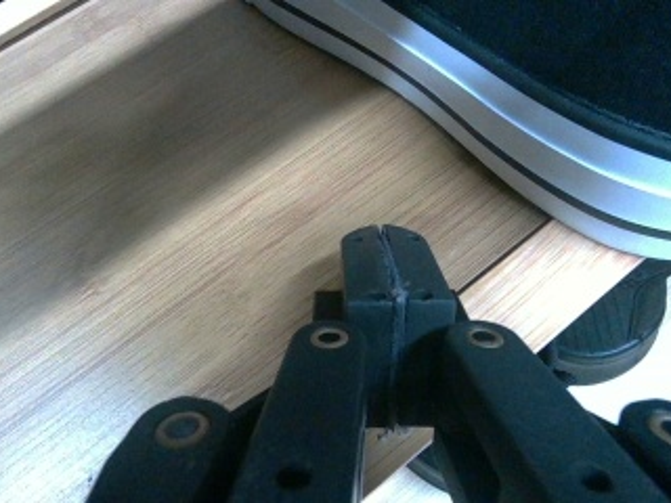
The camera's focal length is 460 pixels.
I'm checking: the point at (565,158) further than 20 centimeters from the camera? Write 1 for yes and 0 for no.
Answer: 0
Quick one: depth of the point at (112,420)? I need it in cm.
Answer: about 11.1 centimeters
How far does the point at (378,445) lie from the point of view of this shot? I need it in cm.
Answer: about 8.5 centimeters
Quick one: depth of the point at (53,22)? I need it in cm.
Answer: about 18.3 centimeters
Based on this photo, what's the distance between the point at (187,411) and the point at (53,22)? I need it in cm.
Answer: about 19.2 centimeters
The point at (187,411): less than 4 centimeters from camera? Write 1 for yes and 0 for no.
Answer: 0
